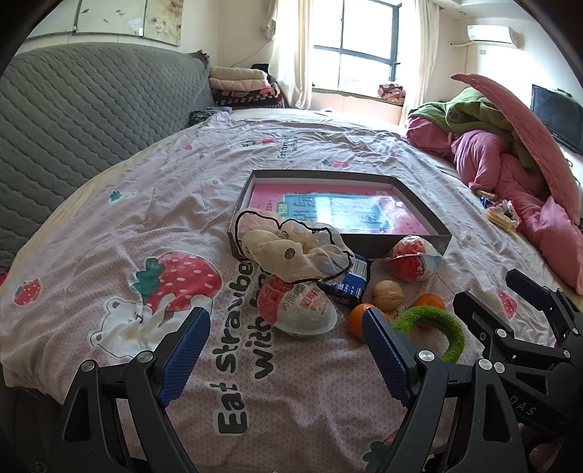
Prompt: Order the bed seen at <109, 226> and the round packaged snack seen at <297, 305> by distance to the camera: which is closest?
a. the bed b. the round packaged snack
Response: b

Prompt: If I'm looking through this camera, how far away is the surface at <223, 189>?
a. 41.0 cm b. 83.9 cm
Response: a

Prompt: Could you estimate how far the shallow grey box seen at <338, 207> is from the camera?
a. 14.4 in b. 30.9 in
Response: a

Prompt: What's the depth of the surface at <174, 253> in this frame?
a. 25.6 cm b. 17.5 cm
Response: a

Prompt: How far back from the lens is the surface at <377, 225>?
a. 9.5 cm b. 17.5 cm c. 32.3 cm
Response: c

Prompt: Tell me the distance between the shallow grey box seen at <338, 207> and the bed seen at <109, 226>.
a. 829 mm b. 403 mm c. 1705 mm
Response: b

